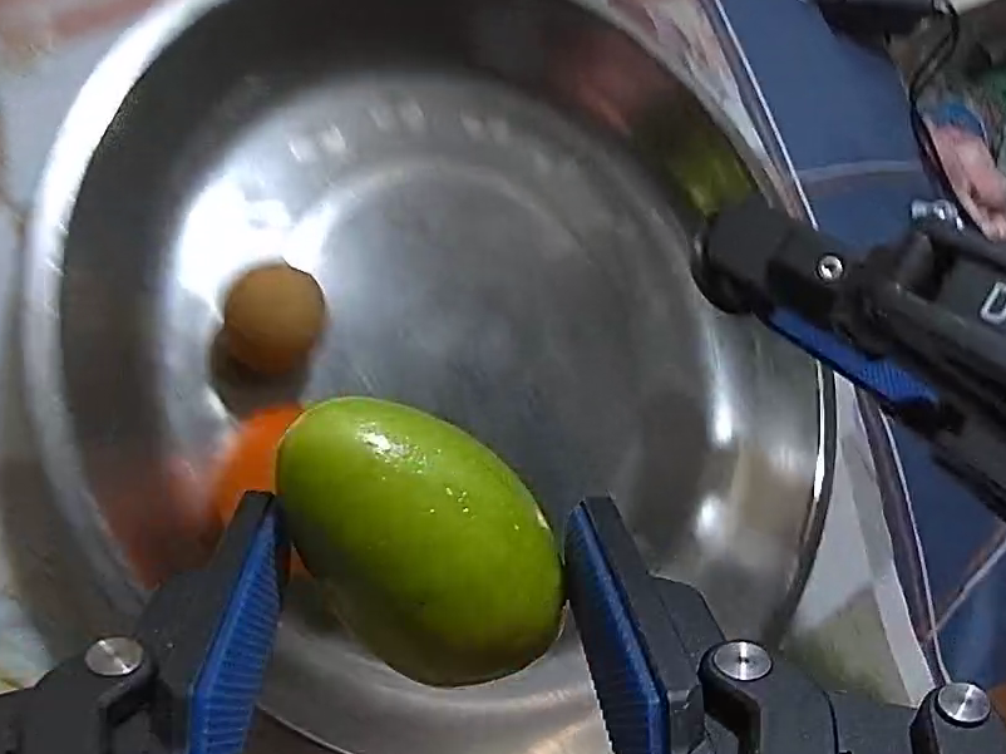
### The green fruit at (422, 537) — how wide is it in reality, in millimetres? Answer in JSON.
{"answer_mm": 34}

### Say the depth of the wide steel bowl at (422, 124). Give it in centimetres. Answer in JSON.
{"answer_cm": 22.9}

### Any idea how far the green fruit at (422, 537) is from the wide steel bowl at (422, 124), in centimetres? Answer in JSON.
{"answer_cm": 15.1}

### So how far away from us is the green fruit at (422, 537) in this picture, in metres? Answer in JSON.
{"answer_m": 0.107}

